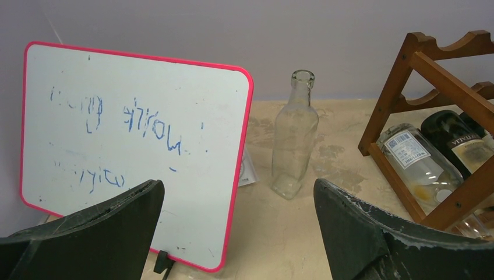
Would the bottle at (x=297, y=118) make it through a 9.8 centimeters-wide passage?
yes

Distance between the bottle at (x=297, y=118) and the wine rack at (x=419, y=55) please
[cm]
about 21.1 centimeters

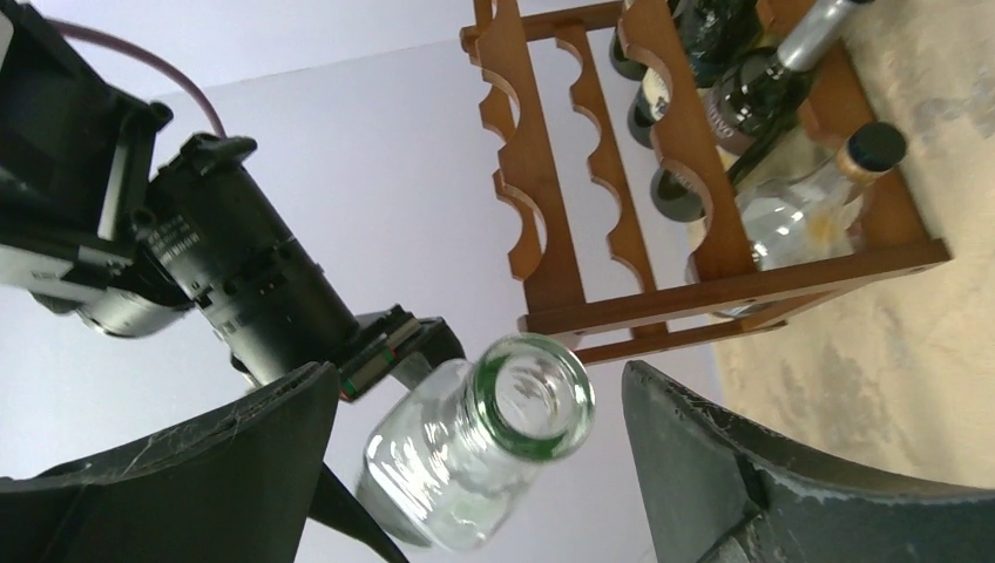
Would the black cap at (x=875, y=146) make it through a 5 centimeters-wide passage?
yes

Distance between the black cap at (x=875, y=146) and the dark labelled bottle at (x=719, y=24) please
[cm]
about 19.5 centimeters

